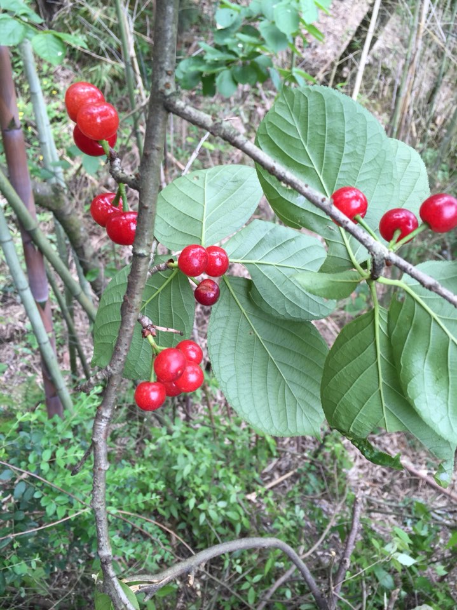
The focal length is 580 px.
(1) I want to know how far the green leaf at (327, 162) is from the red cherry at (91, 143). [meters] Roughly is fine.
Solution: Roughly 0.09 metres
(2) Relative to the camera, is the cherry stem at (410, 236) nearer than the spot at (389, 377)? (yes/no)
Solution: Yes
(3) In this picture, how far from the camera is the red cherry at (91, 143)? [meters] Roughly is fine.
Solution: Roughly 0.22 metres
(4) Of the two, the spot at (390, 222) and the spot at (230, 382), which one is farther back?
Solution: The spot at (230, 382)
